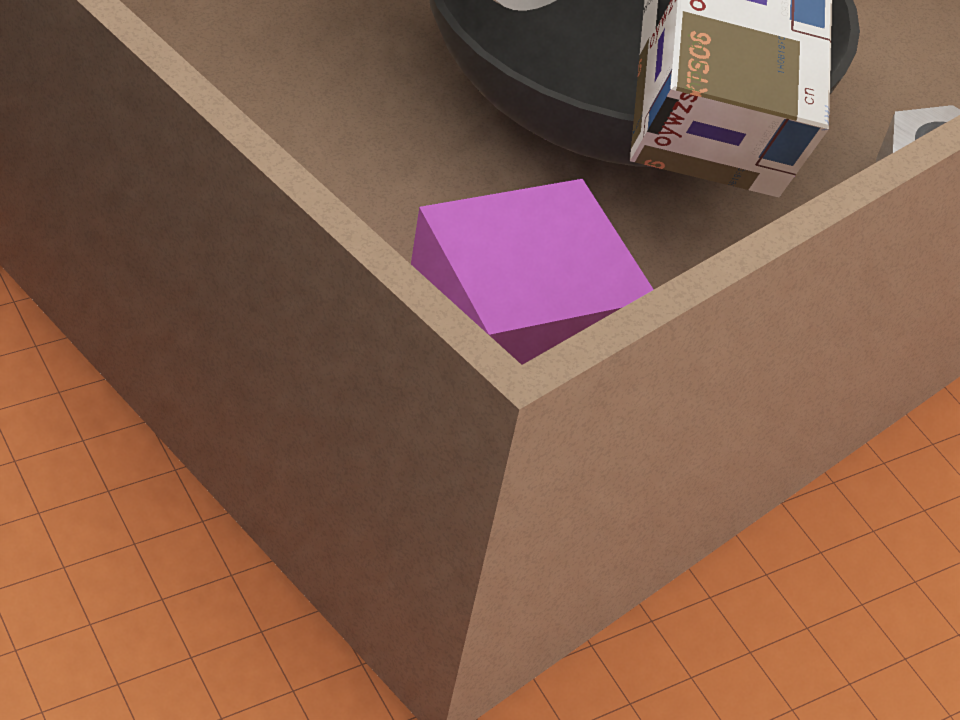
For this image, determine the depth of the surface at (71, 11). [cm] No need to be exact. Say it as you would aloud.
Thirty-nine centimetres.
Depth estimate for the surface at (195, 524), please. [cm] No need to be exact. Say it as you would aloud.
Forty-four centimetres.
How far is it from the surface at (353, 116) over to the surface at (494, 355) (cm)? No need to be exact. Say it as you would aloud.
Twenty-four centimetres.
